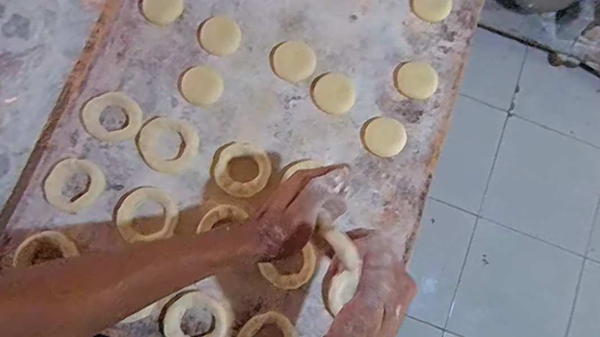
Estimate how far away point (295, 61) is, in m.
0.50
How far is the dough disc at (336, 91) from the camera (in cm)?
49.6
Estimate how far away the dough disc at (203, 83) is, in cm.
49.2
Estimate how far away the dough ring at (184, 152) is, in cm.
47.2
